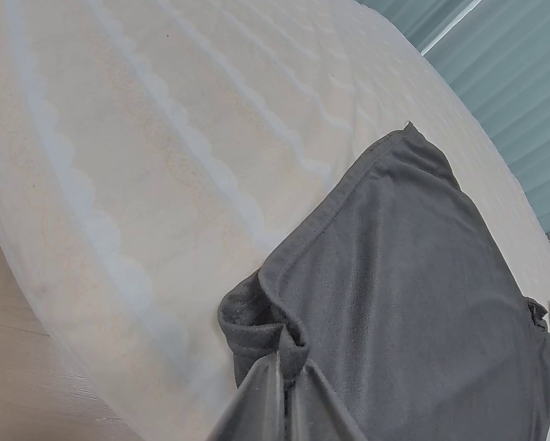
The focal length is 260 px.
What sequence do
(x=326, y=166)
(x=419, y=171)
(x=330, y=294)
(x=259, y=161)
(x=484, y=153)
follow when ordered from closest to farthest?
(x=330, y=294), (x=259, y=161), (x=326, y=166), (x=419, y=171), (x=484, y=153)

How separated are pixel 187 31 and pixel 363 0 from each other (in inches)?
66.75

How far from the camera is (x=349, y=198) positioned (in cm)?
20.5

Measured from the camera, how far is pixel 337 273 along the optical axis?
166mm

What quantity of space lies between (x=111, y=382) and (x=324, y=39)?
1.622 feet

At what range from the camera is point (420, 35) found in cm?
118.1

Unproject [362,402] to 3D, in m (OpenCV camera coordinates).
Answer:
(0.053, 0.110, 0.130)

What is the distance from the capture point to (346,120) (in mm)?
269

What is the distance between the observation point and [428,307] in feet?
0.639

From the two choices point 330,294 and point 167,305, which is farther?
point 330,294

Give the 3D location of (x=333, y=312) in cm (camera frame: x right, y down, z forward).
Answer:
(3.6, 5.7, 15.1)

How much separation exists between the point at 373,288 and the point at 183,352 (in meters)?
0.132

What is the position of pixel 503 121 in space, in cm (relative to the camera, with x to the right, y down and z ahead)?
(131.3, -58.7, 112.3)

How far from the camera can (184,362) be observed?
0.106m

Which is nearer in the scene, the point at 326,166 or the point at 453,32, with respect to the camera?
the point at 326,166

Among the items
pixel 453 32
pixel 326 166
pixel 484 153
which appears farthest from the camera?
pixel 453 32

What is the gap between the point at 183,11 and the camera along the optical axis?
230 mm

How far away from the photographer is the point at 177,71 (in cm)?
18.2

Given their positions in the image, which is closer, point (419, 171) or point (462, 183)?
point (419, 171)

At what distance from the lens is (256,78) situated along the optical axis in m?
0.227

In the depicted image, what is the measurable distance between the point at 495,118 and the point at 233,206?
1.740 meters

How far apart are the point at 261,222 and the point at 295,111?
0.421 feet

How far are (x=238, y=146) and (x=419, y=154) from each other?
27.3 centimetres
